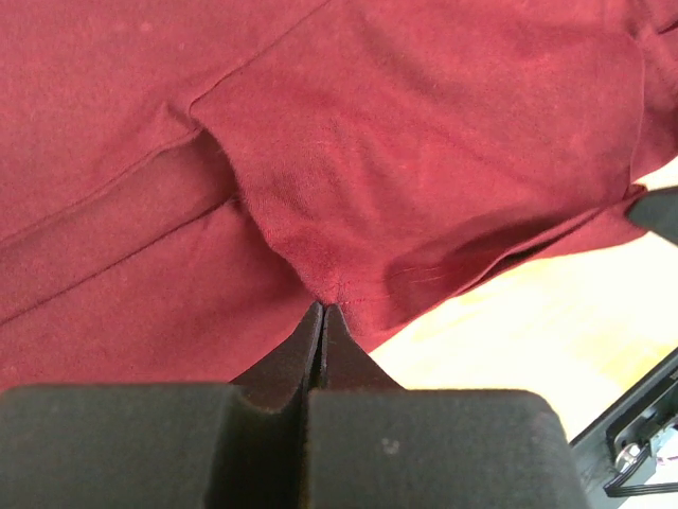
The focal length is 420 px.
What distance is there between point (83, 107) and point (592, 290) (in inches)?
11.94

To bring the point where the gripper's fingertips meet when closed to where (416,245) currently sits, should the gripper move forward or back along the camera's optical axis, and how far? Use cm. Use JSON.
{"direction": "forward", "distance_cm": 3.5}

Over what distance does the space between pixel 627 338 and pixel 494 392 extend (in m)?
0.359

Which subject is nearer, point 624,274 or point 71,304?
point 71,304

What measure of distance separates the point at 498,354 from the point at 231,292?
177mm

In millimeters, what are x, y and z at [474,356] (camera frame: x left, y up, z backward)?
(-80, -59, -250)

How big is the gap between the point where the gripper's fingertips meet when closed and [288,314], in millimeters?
31

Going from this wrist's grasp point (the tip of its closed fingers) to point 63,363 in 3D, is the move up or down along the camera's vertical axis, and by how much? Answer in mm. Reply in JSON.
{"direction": "down", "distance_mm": 20}

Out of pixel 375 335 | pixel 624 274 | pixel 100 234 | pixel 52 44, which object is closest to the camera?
pixel 52 44

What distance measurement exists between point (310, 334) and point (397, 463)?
8.2 centimetres

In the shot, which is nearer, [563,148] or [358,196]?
[358,196]

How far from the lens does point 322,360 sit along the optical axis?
9.6cm

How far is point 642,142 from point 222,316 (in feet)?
0.811

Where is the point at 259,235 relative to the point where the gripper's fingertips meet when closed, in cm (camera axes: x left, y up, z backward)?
(2.6, 2.8, -1.2)

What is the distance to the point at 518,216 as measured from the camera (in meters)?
0.196

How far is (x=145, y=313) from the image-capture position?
0.157m

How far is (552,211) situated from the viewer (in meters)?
0.201

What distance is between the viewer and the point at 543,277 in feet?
0.837

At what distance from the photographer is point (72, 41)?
0.418 ft

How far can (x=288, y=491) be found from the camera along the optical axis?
0.065 m

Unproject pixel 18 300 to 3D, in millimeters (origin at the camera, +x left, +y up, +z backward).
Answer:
(112, -14, -142)

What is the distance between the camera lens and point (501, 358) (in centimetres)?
26.2

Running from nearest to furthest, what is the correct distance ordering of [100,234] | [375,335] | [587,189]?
[100,234] → [375,335] → [587,189]

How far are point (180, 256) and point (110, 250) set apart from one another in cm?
2.4

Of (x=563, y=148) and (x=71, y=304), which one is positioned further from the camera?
(x=563, y=148)

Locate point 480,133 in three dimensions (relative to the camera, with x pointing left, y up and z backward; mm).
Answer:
(-61, 56, -182)

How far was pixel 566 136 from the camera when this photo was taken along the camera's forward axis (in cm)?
19.3
